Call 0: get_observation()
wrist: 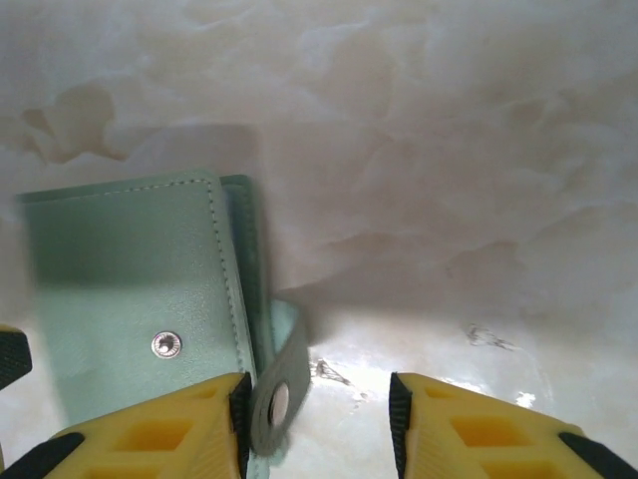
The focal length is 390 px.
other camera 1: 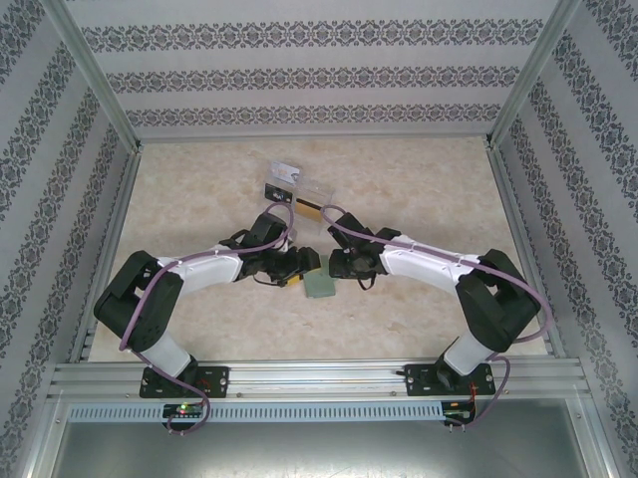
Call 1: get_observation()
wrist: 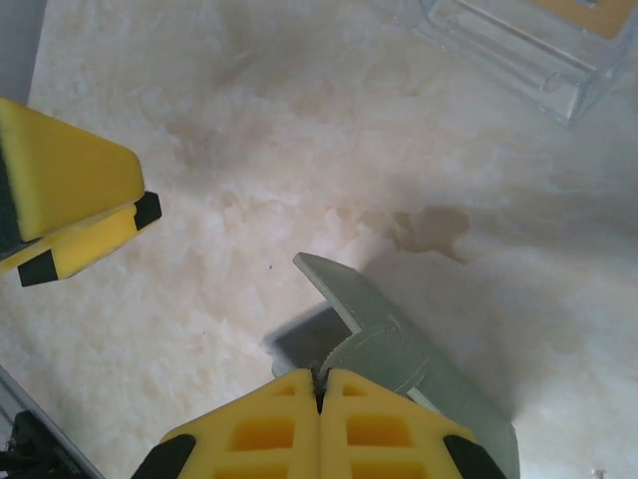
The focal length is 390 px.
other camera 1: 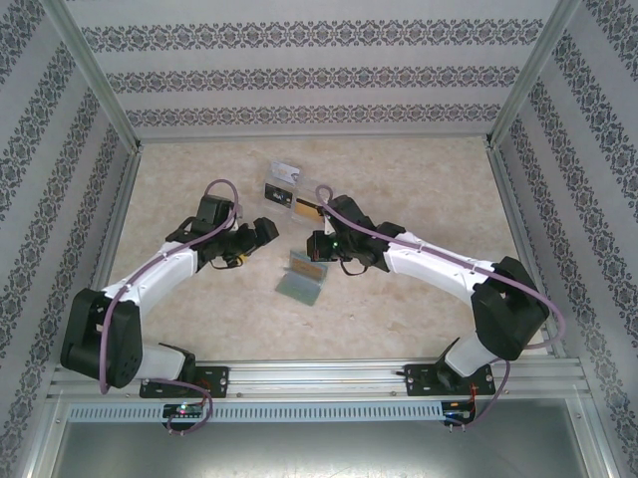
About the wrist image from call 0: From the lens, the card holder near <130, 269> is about 11.2 centimetres away.
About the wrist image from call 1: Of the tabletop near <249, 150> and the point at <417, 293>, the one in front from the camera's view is the point at <417, 293>.
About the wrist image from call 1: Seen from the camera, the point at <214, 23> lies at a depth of 30.2 centimetres.
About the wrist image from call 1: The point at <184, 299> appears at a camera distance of 30.0 centimetres.
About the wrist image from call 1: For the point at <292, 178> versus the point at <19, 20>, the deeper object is the point at <19, 20>.
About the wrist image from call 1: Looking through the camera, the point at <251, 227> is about 26.9 centimetres away.
